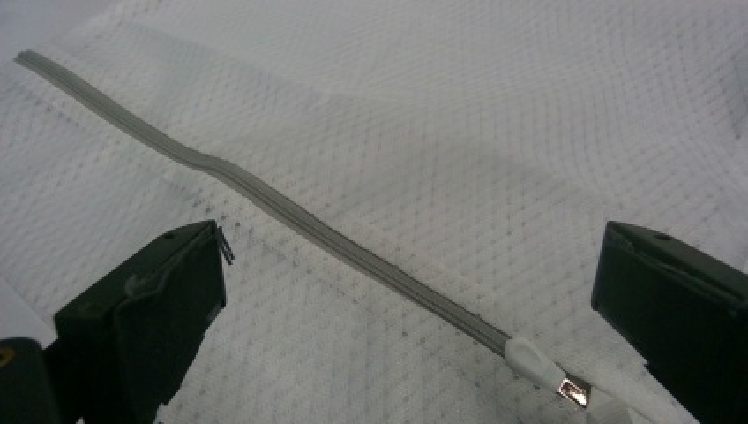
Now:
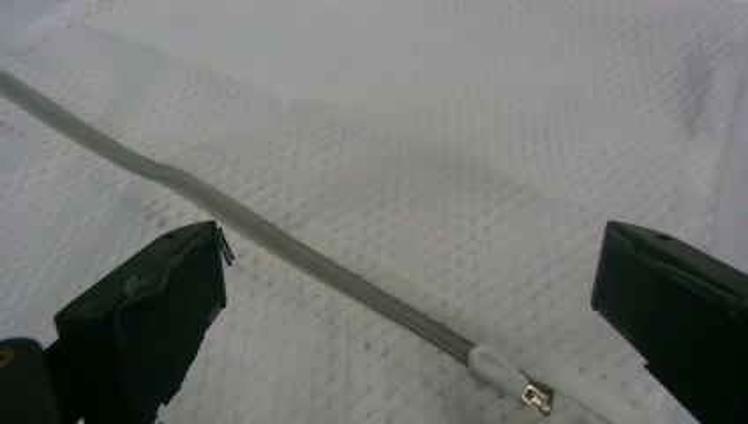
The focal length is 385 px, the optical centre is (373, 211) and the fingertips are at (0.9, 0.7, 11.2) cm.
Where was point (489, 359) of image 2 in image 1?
[526, 351]
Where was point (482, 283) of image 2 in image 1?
[518, 277]
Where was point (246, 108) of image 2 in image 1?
[286, 103]
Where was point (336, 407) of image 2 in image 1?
[373, 390]
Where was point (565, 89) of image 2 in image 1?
[604, 88]
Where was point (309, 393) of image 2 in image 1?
[347, 376]
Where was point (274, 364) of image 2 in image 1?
[313, 348]
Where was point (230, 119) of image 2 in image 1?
[271, 113]
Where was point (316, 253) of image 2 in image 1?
[354, 243]
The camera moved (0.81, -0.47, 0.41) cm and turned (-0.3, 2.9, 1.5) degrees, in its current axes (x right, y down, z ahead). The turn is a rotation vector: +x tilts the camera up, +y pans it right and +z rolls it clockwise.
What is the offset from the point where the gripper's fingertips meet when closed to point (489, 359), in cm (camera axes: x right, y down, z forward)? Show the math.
Same point in image 1: (526, 351)
Lens distortion: small
With the camera's turn undone = (526, 351) rotated by (0.3, -2.9, -1.5) degrees = (507, 342)
Parallax in x = 507 - 489 = 18 px
Pixels from centre = 507 - 373 = 134 px
Depth = (focal length * move right - pixels from centre * move ahead) / parallax = (385 * 0.81 - 134 * 0.41) / 18 = (311.85 - 54.94) / 18 = 256.91 / 18 = 14.3 cm
Right of the camera = (x - centre x) * depth / focal length = (489 - 373) * 14.3 / 385 = 4.3 cm
Down from the camera = (y - centre y) * depth / focal length = (359 - 211) * 14.3 / 385 = 5.5 cm
From the fingertips = (right, down, depth) - fingertips = (4.3, 5.5, 14.3) - (0.9, 0.7, 11.2) = (3.4, 4.8, 3.1) cm
Between the fingers? no
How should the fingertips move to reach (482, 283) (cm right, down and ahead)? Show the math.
Same point in image 1: (518, 277)
Lens distortion: small
With the camera's turn undone = (518, 277) rotated by (0.3, -2.9, -1.5) degrees = (498, 270)
Parallax in x = 498 - 482 = 16 px
Pixels from centre = 498 - 373 = 125 px
Depth = (focal length * move right - pixels from centre * move ahead) / parallax = (385 * 0.81 - 125 * 0.41) / 16 = (311.85 - 51.25) / 16 = 260.6 / 16 = 16.3 cm
Right of the camera = (x - centre x) * depth / focal length = (482 - 373) * 16.3 / 385 = 4.6 cm
Down from the camera = (y - centre y) * depth / focal length = (283 - 211) * 16.3 / 385 = 3.0 cm
From the fingertips = (right, down, depth) - fingertips = (4.6, 3.0, 16.3) - (0.9, 0.7, 11.2) = (3.7, 2.3, 5.1) cm
Between the fingers? no
